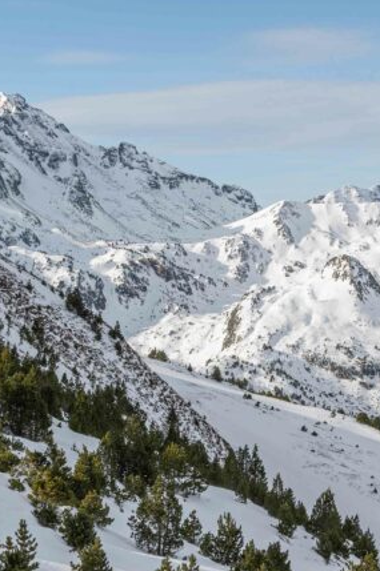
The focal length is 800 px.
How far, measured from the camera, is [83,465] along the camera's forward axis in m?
50.8

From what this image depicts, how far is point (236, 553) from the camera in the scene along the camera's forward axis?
56792 mm

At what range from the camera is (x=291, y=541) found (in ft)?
240

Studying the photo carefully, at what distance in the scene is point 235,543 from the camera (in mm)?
56533

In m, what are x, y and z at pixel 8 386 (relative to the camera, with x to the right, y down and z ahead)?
(-14.49, 8.47, 66.51)

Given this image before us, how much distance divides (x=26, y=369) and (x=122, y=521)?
101 feet

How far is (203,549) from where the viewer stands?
5575cm

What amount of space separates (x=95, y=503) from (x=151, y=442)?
101 ft

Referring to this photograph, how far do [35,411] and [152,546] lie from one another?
2306 cm

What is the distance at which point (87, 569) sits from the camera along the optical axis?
98.8 ft

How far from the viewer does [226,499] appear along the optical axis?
77.7 meters

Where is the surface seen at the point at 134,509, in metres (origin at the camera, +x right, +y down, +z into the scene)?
(-3.92, 15.97, 56.15)

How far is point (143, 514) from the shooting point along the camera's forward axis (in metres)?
48.9

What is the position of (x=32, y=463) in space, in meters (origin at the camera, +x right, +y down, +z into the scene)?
(-9.17, 10.70, 47.83)

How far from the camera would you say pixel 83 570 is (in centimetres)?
3006
